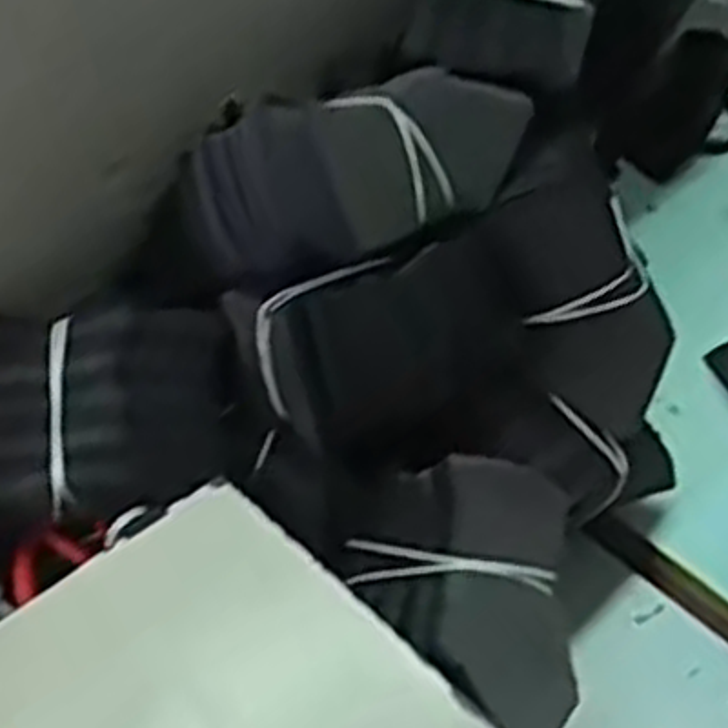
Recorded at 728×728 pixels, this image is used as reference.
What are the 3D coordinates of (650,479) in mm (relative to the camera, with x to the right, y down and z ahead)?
(168, 68, 760)

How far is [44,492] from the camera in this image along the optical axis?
2.054 feet

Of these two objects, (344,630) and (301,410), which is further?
(301,410)

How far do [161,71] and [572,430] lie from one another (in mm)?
367

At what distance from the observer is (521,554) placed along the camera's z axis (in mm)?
621

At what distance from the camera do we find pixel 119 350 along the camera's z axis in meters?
0.646

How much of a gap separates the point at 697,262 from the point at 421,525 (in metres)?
0.444

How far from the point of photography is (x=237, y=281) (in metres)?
0.677

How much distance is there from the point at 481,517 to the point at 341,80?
292mm

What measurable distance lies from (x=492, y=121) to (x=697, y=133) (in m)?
0.395

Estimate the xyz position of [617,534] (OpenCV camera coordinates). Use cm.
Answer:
(15.2, 10.2, 77.6)

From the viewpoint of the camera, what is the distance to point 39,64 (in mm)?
896

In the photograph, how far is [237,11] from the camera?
0.799 m

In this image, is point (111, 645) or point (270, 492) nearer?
point (111, 645)

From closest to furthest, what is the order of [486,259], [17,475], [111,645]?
[111,645], [17,475], [486,259]

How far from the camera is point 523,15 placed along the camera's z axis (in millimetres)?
735

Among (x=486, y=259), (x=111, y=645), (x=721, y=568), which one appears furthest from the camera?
(x=721, y=568)

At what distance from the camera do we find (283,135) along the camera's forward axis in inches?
24.34

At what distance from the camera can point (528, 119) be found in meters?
0.682

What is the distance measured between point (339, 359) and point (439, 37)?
0.224 metres

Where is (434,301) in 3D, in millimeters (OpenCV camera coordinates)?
(35, -31, 639)

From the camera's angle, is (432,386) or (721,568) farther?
(721,568)

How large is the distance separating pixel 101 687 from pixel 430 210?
29.0 cm
